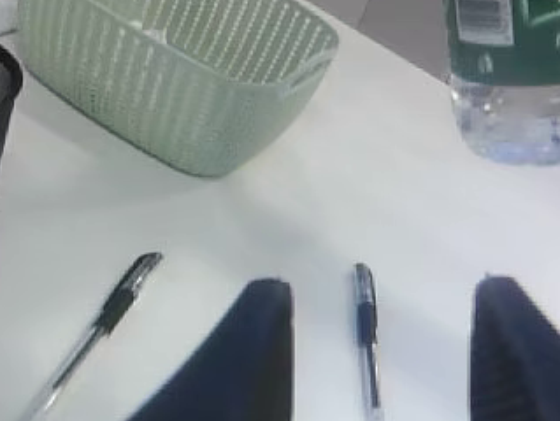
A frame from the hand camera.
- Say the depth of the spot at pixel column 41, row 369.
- 17.5 in
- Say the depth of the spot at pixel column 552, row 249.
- 26.7 in
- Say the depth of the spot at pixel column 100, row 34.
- 21.8 in
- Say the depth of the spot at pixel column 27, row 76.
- 24.4 in
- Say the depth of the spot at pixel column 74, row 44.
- 22.5 in
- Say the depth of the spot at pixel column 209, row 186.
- 23.4 in
